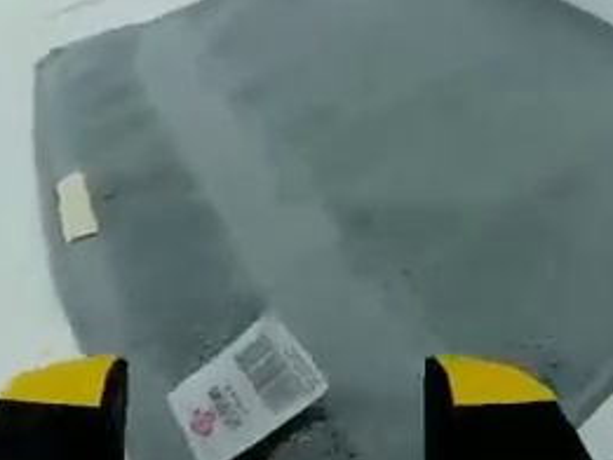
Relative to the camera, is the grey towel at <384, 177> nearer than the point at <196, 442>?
No.

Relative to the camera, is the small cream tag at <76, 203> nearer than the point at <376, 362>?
No.

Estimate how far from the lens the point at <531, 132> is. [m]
0.234m.

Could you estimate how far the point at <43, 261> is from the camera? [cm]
19.9cm.

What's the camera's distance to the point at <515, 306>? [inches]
6.9in.

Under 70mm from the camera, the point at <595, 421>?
No.

